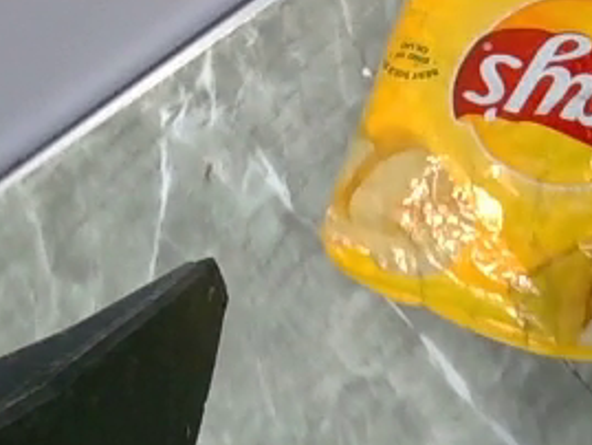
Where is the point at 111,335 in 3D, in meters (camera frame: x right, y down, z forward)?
(-0.022, 0.014, 0.114)

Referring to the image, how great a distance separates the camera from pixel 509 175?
1.028 feet

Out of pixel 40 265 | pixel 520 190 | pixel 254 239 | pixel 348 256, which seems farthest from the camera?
pixel 40 265

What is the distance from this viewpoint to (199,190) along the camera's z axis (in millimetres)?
392

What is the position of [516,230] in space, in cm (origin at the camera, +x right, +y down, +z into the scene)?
(8.1, 0.3, 31.0)

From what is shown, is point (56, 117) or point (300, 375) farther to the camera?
point (56, 117)

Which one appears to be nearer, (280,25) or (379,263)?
(379,263)

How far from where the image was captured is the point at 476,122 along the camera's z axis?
12.67 inches

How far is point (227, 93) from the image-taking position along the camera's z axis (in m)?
0.398

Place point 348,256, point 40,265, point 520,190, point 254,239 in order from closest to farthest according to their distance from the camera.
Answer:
point 520,190 < point 348,256 < point 254,239 < point 40,265

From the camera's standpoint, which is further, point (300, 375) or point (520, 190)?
point (300, 375)

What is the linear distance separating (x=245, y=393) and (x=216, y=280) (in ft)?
0.717

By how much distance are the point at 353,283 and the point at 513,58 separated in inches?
4.41

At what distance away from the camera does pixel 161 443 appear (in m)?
0.128

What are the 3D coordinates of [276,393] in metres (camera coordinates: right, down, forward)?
(-0.007, 0.069, 0.360)

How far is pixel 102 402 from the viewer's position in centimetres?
10.8

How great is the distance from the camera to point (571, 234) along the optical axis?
0.995ft

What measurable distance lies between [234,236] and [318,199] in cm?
4.0

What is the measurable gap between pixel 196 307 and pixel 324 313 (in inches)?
8.68

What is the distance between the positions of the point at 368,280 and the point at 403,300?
0.052 feet

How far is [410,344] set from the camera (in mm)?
344

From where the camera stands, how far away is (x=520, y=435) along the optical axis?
0.321 m
